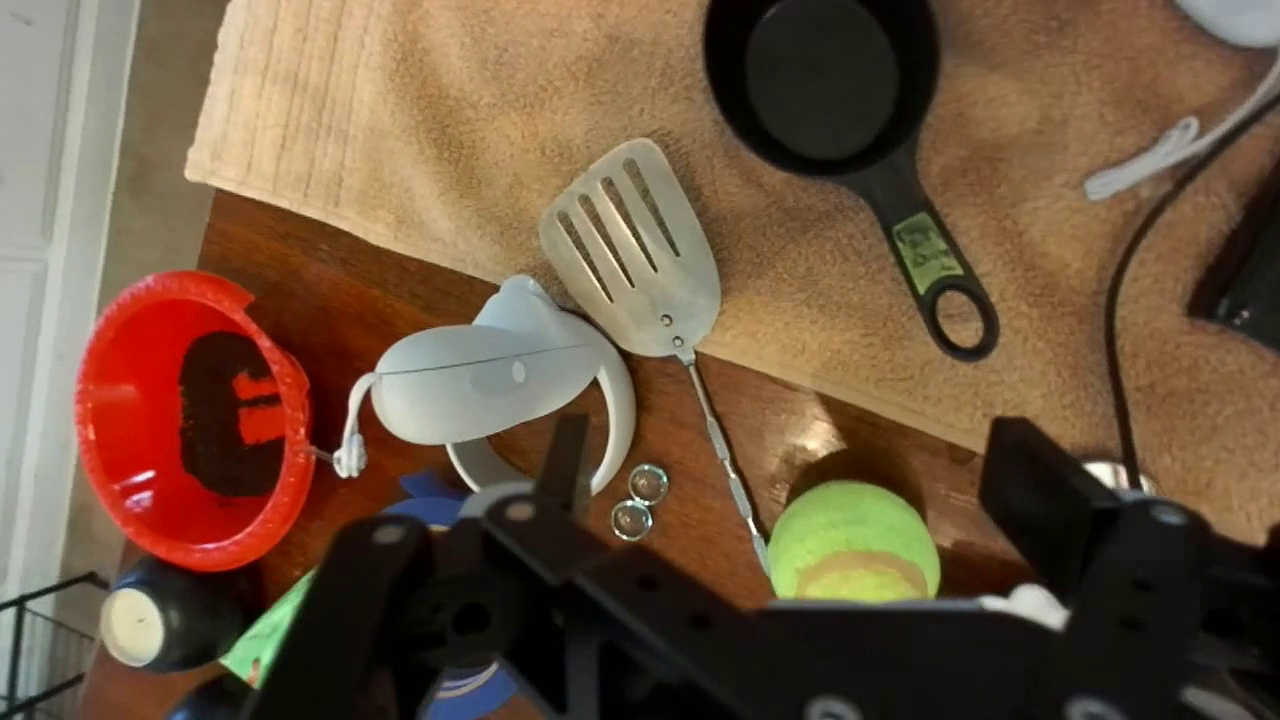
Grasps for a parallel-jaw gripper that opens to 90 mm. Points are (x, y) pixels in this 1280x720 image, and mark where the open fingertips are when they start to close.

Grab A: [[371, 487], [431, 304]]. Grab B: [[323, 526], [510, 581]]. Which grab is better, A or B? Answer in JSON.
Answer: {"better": "A", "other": "misses"}

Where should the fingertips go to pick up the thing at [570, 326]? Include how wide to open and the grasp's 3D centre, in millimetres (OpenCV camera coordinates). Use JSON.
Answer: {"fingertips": [[355, 345], [530, 443]], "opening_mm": 76, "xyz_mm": [-72, 11, 256]}

